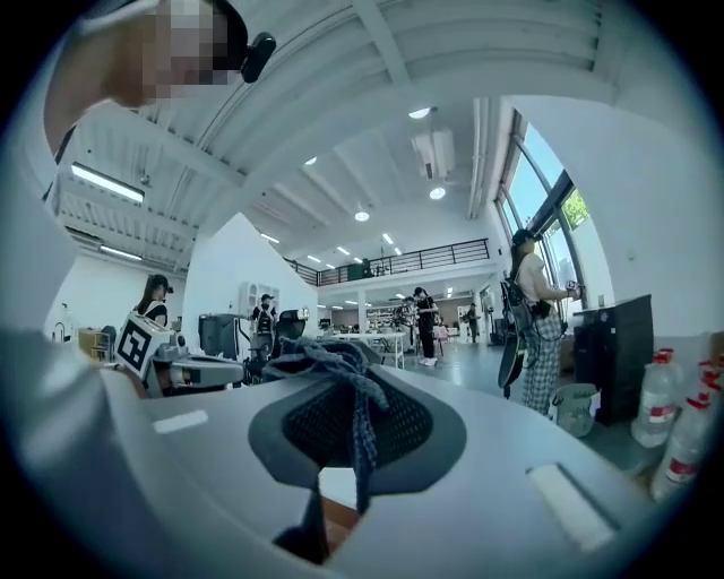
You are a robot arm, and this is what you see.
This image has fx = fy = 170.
[INFO] nearer the camera, the surface at x=328, y=138 or the surface at x=445, y=175: The surface at x=328, y=138.
[INFO] more remote of the surface at x=226, y=188 and the surface at x=337, y=140: The surface at x=226, y=188.
[INFO] farther target (the surface at x=261, y=165, the surface at x=457, y=216): The surface at x=457, y=216.
[INFO] distance from the surface at x=457, y=216 to the surface at x=445, y=175: 1.78 m.
[INFO] the surface at x=238, y=161 range from camera: 1.31 m.
[INFO] d(the surface at x=238, y=161, the surface at x=261, y=165): 0.29 m.
